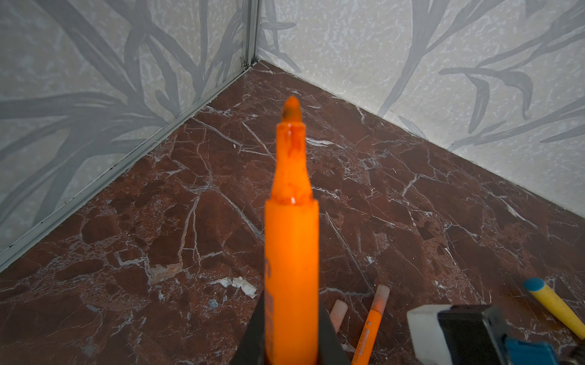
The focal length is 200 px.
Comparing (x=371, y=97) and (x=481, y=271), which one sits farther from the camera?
(x=371, y=97)

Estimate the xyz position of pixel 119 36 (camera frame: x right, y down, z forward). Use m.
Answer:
(-0.231, -0.183, 0.276)

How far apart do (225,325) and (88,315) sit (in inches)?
5.19

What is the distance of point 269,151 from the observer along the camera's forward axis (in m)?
0.38

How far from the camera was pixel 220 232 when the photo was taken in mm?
277

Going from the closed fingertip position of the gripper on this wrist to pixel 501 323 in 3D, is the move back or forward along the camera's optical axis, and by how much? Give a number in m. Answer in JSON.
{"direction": "forward", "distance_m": 0.037}

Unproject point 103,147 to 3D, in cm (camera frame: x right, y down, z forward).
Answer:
(-29.0, -4.9, 31.5)

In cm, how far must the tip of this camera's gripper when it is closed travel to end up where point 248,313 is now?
17.4

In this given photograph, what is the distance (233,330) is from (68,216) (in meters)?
0.23

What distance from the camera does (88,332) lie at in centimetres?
19.7

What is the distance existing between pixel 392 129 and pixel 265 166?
1.150 feet

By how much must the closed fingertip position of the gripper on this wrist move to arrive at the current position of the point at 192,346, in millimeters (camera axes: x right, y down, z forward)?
(-100, 107, 115)

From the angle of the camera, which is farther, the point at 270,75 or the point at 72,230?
the point at 270,75

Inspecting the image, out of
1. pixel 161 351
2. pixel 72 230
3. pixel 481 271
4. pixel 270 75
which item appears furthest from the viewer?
pixel 270 75

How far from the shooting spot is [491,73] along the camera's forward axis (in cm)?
42.6

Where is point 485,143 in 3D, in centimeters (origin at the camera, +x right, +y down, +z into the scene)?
(48.4, -9.0, 51.3)

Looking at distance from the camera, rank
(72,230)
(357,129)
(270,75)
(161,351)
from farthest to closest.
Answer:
1. (270,75)
2. (357,129)
3. (72,230)
4. (161,351)

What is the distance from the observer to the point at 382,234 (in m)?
0.34

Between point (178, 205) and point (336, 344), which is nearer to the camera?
point (336, 344)

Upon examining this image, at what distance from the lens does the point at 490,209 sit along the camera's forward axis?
1.423 ft

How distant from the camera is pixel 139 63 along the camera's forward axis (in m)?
0.32

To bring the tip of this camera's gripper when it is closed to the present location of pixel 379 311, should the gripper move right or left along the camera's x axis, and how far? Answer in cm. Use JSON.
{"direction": "right", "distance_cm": 11.1}

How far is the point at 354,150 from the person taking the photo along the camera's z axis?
43.3 centimetres

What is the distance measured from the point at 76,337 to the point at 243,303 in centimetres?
15.4

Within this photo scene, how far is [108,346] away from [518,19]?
734 millimetres

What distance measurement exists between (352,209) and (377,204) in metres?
0.06

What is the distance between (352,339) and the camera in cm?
24.5
